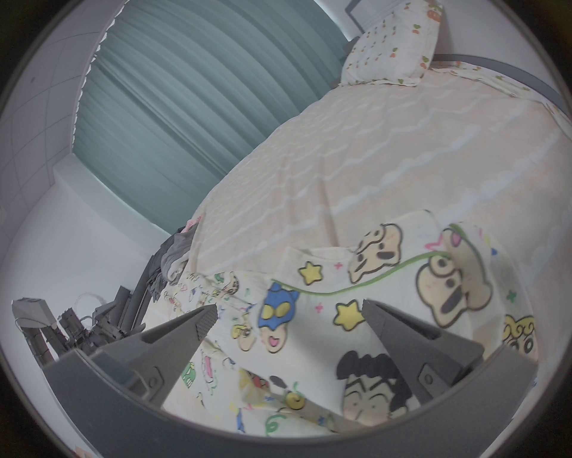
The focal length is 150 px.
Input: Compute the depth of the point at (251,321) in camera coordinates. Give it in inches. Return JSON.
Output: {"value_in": 5.2}
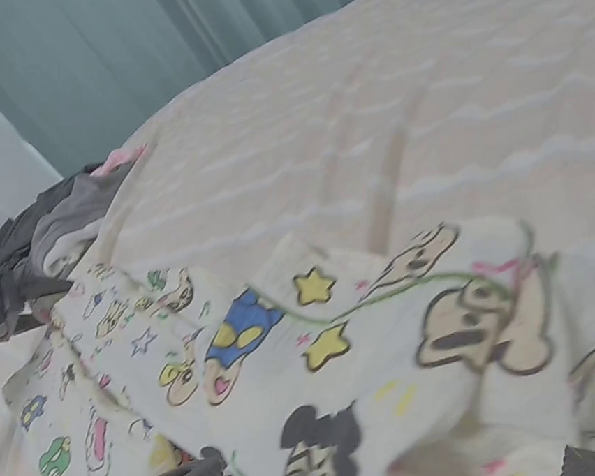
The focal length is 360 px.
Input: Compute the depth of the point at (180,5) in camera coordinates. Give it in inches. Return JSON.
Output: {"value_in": 58.2}
